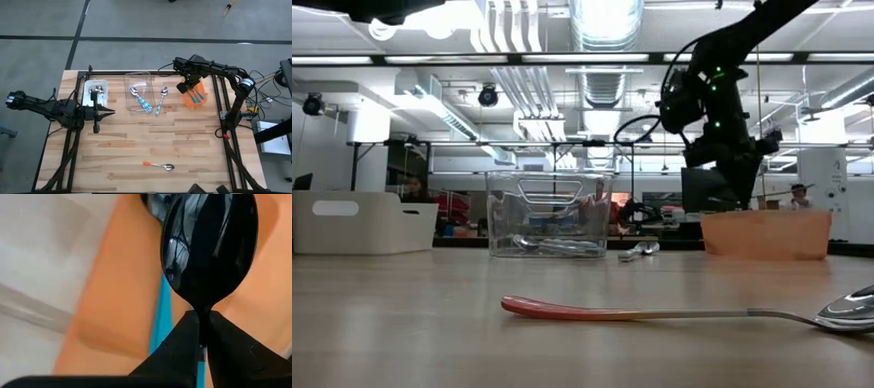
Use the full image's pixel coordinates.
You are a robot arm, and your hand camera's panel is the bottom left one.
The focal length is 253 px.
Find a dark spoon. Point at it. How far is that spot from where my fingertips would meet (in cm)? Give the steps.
Where the fingertips would meet: pixel (207, 323), depth ≈ 10.9 cm
Dark spoon: pixel (209, 231), depth ≈ 8.4 cm
Ahead = object depth - fingertip depth = 8.4 - 10.9 = -2.5 cm
Right of the fingertips ≈ -0.2 cm
Down from the fingertips ≈ -3.5 cm
Total distance = √(ahead² + right² + down²) = √((-2.5)² + (-0.2)² + (-3.5)²) = 4.3 cm
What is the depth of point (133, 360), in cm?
22.0
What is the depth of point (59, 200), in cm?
15.8
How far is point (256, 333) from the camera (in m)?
0.238
